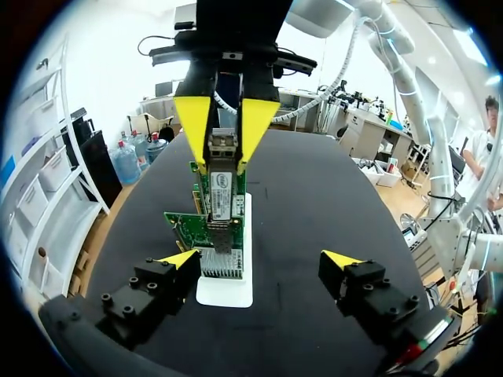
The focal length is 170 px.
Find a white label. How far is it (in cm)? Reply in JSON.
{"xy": [221, 180], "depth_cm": 8.8}
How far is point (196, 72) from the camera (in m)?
0.085
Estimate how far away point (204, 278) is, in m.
0.211
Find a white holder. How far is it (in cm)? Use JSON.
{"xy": [215, 290], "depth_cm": 20.0}
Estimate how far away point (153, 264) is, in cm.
6.5
